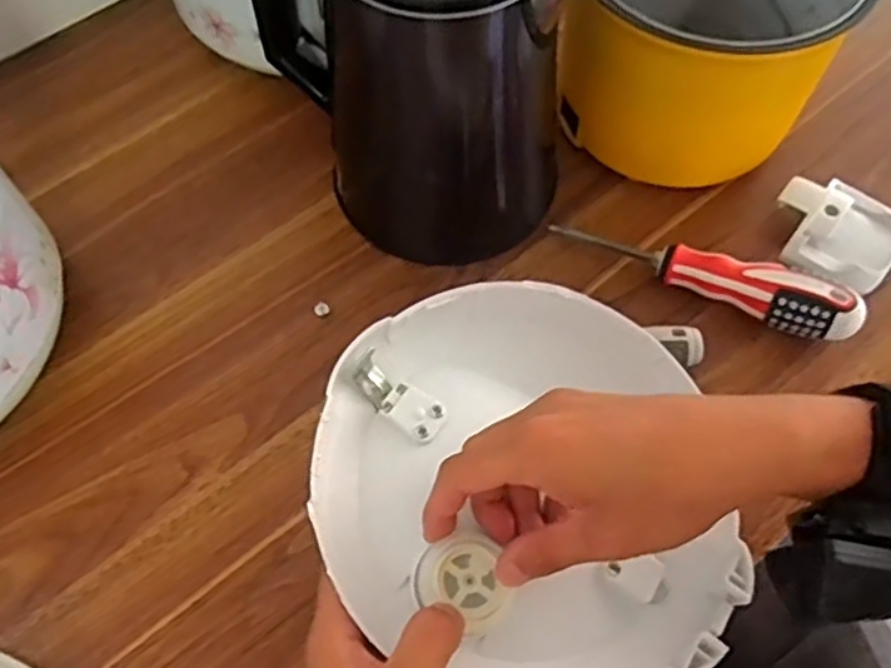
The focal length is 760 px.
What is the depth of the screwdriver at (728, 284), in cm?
45.4
